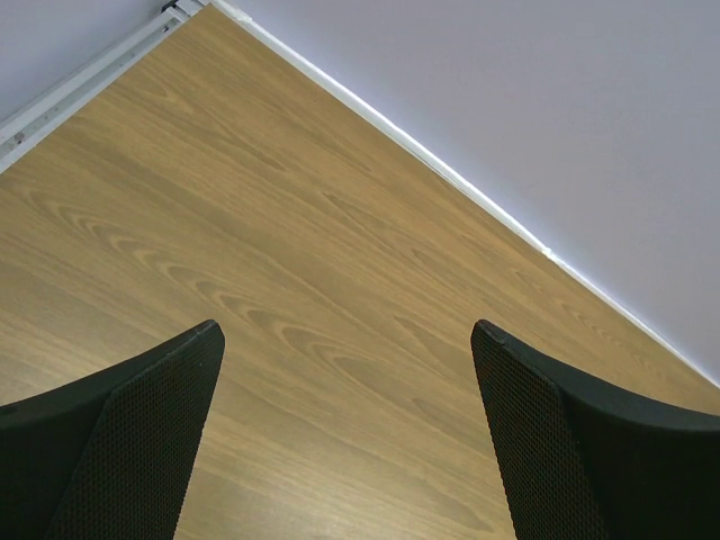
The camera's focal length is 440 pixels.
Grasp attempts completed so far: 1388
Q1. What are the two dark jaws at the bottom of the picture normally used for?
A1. Gripping and picking up objects

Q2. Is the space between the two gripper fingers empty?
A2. Yes, there is nothing between the fingers but the bare surface behind them.

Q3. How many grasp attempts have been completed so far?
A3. 1388 grasp attempts

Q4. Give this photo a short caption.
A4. Gripper above a bare wood-grain surface

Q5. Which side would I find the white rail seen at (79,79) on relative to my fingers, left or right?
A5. left

